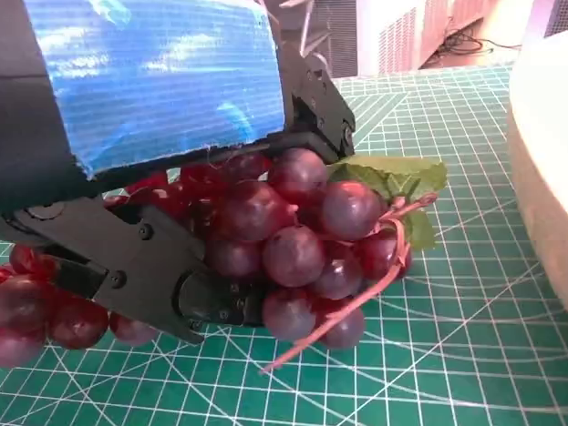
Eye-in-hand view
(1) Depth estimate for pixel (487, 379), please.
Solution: 115 mm
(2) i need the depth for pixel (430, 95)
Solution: 280 mm
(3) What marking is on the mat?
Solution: A grid of pale lines
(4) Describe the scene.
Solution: A black gripper with a strip of blue tape on it is over a green mat, with dark red grapes, a pinkish stem and a green leaf at its jaws. More grapes are at the left, and part of a pale object is at the right edge. Some cables can be seen in the background.
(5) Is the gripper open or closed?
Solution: The gripper looks closed around a bunch of grapes.
